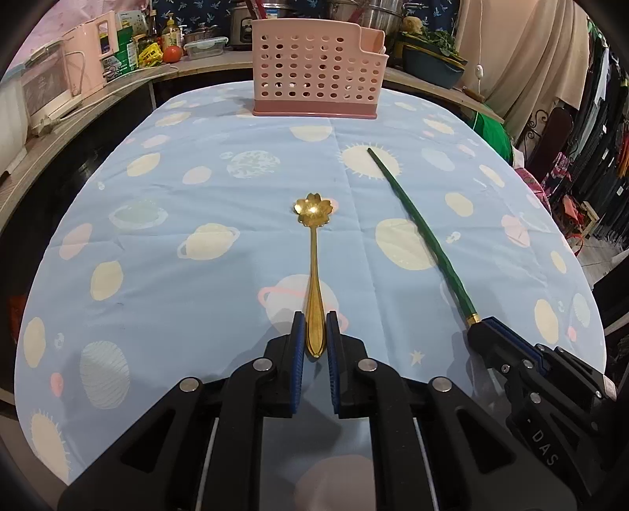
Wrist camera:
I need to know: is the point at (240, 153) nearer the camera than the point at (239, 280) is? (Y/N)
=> N.
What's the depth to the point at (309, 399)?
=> About 10.7 cm.
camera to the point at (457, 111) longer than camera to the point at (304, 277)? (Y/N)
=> Y.
